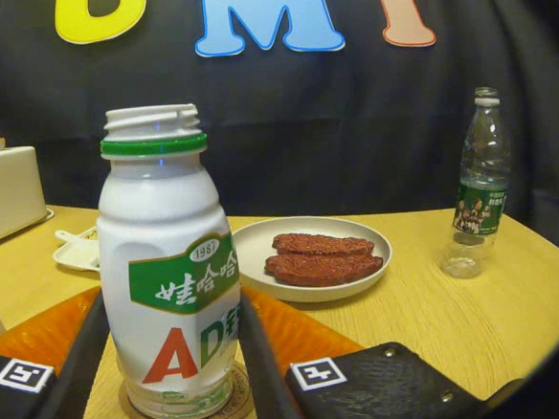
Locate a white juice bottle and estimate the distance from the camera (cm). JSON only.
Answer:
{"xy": [167, 271], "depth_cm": 9.5}

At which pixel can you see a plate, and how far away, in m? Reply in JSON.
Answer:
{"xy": [259, 242], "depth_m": 0.414}

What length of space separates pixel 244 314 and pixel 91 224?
1.546ft

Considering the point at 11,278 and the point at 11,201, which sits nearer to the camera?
the point at 11,278

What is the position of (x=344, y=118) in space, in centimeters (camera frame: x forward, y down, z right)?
(62.1, -20.6, 14.4)

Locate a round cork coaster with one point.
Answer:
(234, 407)

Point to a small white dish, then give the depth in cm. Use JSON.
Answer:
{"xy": [80, 251], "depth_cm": 35.4}

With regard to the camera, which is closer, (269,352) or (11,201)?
(269,352)

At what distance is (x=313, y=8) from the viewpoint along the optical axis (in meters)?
0.531

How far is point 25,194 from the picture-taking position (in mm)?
411

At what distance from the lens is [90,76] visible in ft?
1.758

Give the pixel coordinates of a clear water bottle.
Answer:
(482, 187)

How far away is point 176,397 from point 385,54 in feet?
2.349

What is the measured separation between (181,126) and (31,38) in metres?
0.804

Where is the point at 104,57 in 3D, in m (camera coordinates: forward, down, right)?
(0.526, -0.380, -0.359)

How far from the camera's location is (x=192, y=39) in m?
0.536

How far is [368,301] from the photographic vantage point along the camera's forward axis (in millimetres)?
304

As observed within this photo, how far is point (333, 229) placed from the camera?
0.446 meters

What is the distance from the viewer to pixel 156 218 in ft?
0.301

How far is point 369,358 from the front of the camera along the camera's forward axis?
0.296 feet

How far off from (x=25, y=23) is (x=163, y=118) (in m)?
0.842

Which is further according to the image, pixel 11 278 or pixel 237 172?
pixel 237 172
